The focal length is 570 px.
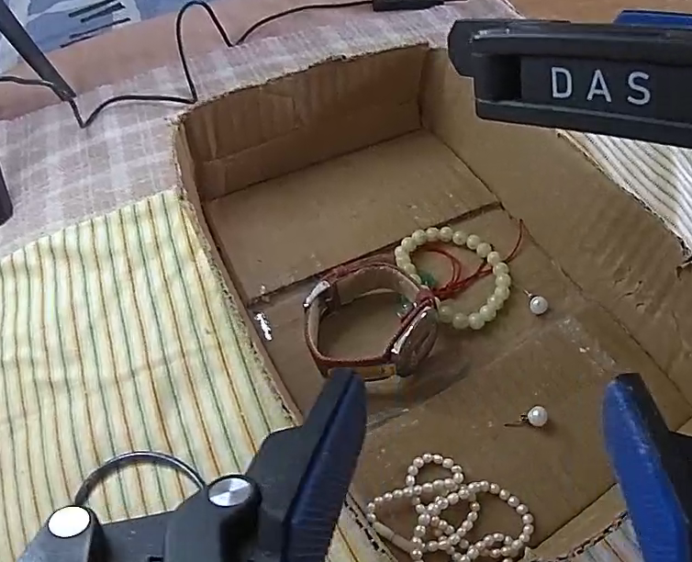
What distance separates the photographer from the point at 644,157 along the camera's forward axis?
341 mm

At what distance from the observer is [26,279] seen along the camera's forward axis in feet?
0.955

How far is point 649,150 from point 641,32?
0.311 metres

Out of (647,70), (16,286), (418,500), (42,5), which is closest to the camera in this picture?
(647,70)

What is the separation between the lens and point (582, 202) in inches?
10.19

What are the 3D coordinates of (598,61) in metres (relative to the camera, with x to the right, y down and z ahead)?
(0.043, -0.039, 0.086)

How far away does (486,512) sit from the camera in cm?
20.5

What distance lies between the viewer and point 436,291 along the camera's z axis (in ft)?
0.897

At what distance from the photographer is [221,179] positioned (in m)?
0.312

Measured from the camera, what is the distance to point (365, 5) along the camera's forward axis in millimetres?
492

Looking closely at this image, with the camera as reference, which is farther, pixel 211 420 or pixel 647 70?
pixel 211 420

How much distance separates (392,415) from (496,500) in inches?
2.21

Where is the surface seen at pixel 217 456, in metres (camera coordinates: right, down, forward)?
(-0.057, 0.074, 0.230)

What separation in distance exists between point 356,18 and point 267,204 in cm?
25.8

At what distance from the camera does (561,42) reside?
0.299 feet

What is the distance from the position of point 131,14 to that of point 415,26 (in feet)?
1.031

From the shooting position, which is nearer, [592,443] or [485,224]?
[592,443]
